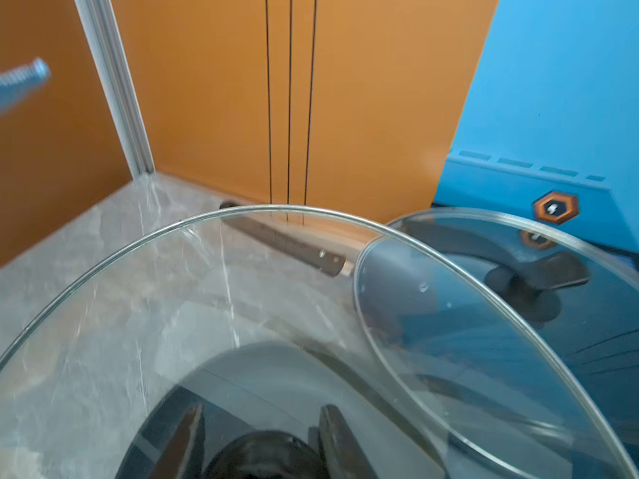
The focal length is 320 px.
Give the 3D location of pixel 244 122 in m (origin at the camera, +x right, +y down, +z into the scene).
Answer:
(-0.136, -0.195, 0.558)

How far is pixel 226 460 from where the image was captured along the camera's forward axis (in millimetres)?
71

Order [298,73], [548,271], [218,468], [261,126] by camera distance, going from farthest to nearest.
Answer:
[261,126] → [298,73] → [548,271] → [218,468]

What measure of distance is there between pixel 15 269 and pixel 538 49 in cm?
75.4

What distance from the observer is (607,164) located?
422 mm

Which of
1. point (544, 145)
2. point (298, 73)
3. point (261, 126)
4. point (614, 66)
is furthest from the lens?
point (261, 126)

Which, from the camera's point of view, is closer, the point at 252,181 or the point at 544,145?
the point at 544,145

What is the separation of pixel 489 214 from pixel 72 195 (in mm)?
729

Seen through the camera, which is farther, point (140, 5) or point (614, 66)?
point (140, 5)

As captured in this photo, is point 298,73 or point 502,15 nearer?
point 502,15

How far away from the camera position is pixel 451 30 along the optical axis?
396mm

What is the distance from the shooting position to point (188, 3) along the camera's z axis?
0.476 m

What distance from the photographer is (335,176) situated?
0.553 metres

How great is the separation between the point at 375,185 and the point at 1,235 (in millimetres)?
642

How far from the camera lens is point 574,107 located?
40.3cm

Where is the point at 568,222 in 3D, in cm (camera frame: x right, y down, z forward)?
(30.6, -2.0, 47.0)

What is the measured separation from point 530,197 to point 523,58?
0.160m

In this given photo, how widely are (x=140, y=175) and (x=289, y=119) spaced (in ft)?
1.359

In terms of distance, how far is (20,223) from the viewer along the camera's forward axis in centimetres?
49.5

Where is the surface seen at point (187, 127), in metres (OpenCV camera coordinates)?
(-0.266, -0.210, 0.613)

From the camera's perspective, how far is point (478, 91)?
1.381 ft

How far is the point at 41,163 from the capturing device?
0.505 m

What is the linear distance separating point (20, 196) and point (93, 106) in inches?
8.26
